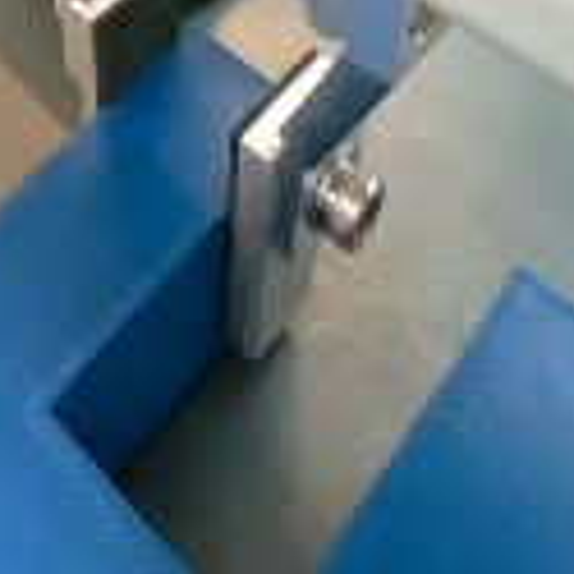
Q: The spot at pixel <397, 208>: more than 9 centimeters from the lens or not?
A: Yes
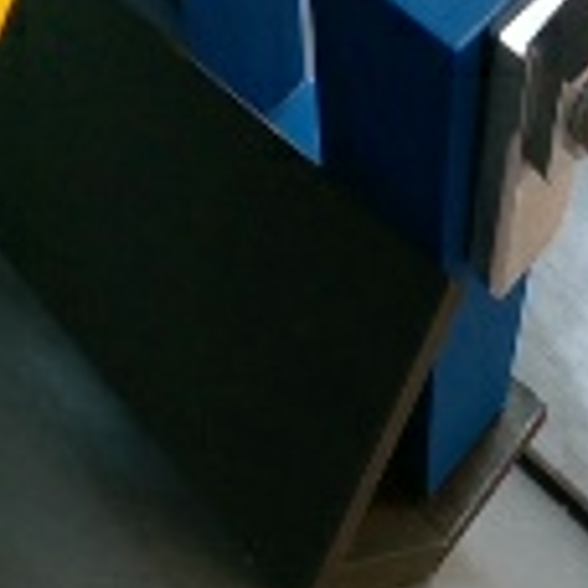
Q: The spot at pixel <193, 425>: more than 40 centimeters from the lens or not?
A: No
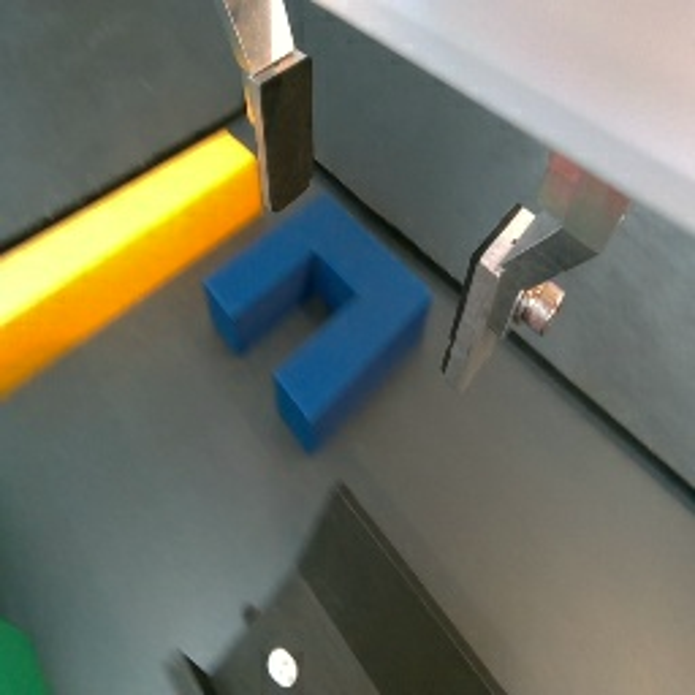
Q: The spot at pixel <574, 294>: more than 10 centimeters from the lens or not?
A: Yes
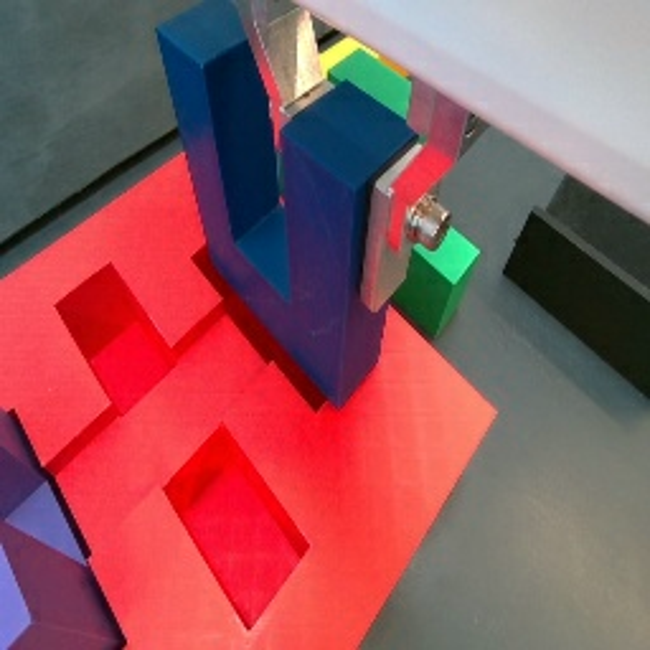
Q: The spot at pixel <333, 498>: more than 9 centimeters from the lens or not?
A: Yes
